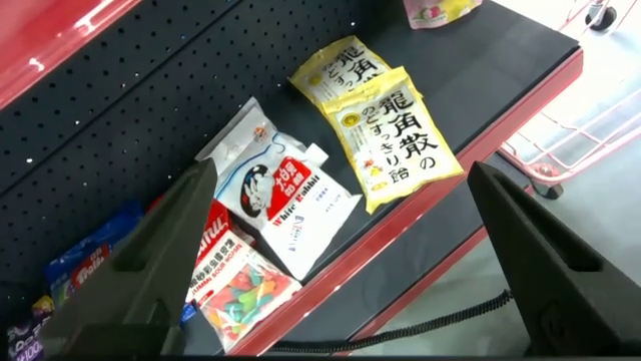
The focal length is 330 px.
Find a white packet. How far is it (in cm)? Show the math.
Pixel: (274, 189)
Endpoints: (219, 144), (331, 239)
Apparent size = sqrt((331 - 219)**2 + (239 - 144)**2) = 147 px
Actual size ~ 20.7 cm
Distance = focal length * actual size / apparent size = 330 * 20.7 / 147 = 46.5 cm
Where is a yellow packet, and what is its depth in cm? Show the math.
Pixel: (402, 156)
Endpoints: (348, 156), (431, 119)
Apparent size = sqrt((431 - 348)**2 + (156 - 119)**2) = 91 px
Actual size ~ 12.3 cm
Distance = focal length * actual size / apparent size = 330 * 12.3 / 91 = 44.6 cm
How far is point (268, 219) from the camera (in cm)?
44.2
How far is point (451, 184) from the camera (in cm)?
45.5
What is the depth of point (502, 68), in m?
0.476
